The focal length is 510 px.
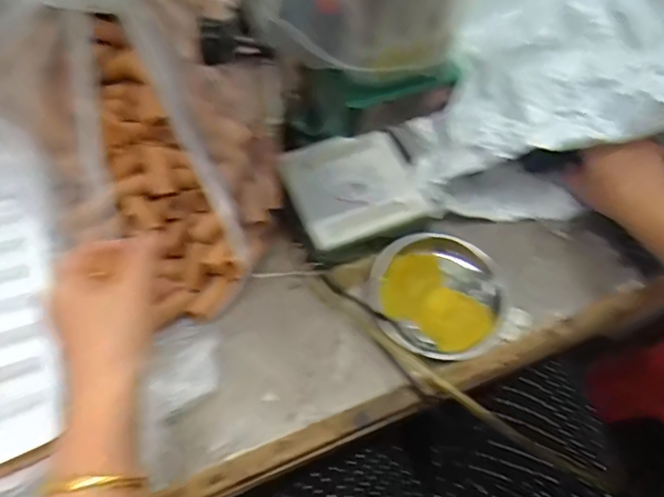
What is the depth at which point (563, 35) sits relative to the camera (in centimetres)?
50.7

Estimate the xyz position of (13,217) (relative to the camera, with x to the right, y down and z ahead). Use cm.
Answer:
(-28.0, -2.7, 44.5)

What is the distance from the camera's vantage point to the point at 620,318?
0.50 m

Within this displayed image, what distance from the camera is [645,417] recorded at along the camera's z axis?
703mm

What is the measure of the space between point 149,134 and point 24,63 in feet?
0.50

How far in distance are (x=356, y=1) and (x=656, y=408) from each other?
673 millimetres

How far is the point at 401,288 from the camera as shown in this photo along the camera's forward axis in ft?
1.65

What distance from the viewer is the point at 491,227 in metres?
0.54

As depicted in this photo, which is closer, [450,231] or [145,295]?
[145,295]

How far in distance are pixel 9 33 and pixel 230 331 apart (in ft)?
1.28

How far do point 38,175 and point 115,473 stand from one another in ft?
0.99

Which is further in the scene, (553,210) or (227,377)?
(553,210)

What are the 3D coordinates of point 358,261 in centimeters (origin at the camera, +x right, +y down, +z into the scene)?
(2.7, 1.3, 52.2)

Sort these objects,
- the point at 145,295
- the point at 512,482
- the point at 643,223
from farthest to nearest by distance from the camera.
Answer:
the point at 512,482 → the point at 643,223 → the point at 145,295

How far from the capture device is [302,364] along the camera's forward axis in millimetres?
468

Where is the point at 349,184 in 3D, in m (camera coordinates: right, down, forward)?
(0.018, -0.065, 0.510)

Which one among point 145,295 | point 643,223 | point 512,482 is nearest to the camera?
point 145,295

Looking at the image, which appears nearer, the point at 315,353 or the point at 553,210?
the point at 315,353

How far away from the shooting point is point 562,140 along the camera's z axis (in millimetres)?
470

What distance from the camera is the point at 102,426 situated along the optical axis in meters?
0.29

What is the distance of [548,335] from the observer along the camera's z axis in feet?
1.52

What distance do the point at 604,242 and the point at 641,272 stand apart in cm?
4.9

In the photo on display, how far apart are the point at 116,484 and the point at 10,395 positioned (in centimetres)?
16.8
